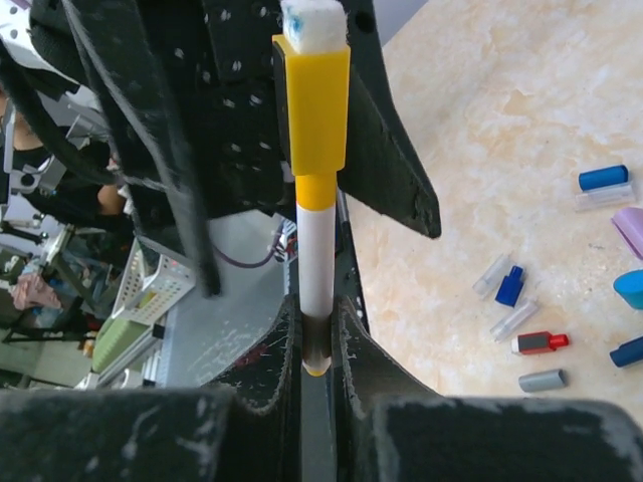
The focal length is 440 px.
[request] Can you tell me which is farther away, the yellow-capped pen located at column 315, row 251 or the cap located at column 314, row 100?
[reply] The yellow-capped pen lies farther out.
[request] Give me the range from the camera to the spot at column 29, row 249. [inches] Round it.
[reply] Roughly 114 inches.
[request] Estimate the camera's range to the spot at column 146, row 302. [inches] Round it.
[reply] About 35 inches.
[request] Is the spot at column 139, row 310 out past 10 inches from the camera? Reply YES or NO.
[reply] YES
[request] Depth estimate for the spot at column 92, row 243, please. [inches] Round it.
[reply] Its depth is about 143 inches.
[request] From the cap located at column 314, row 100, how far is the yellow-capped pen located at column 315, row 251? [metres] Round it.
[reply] That's roughly 0.04 metres.
